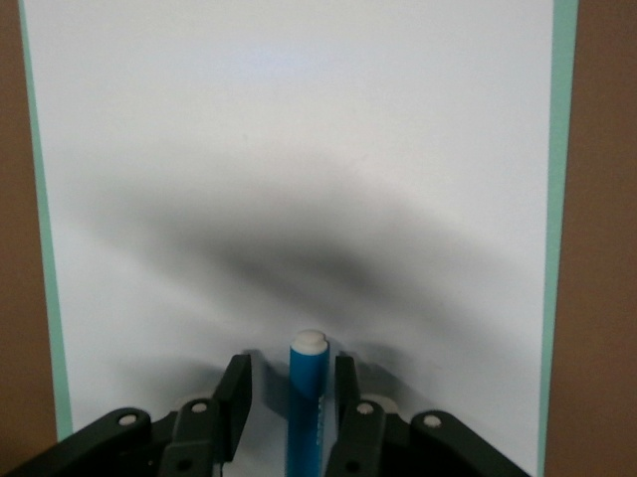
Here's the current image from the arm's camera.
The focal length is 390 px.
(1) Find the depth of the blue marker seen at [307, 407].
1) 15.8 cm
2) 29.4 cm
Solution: 1
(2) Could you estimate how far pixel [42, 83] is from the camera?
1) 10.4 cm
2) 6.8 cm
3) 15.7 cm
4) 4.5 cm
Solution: 3
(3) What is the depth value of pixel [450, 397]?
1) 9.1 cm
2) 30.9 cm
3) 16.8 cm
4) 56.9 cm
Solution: 3
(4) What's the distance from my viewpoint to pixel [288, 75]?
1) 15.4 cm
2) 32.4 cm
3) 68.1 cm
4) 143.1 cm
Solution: 1
